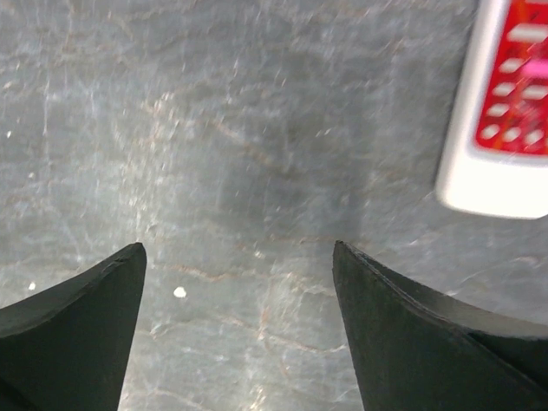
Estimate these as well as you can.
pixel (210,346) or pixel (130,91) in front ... pixel (130,91)
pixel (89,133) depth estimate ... 20 centimetres
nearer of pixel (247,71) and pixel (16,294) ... pixel (247,71)
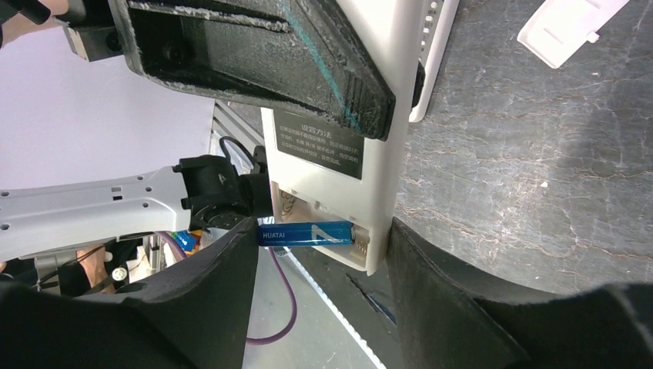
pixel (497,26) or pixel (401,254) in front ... pixel (401,254)
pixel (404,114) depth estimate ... 10 centimetres
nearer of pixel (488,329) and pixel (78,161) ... pixel (488,329)
